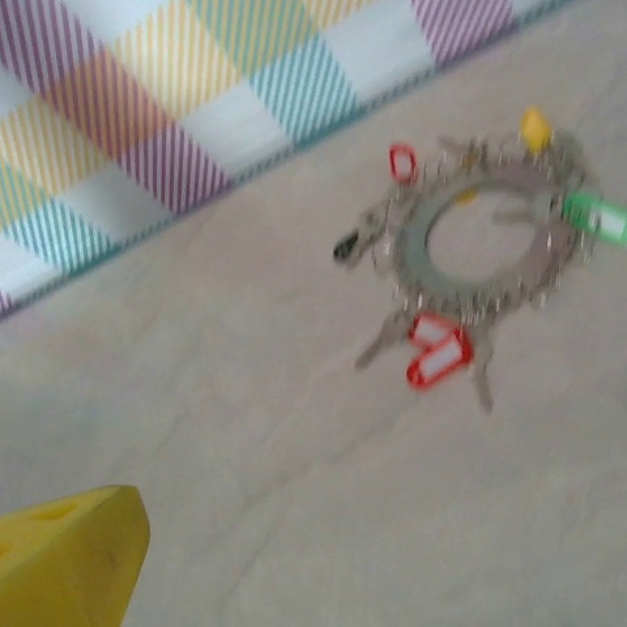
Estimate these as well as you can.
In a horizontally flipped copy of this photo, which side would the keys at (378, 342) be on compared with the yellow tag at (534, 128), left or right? right
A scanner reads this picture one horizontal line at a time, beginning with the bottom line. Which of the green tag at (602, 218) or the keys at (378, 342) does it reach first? the keys
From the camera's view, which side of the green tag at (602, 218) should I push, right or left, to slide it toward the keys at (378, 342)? right
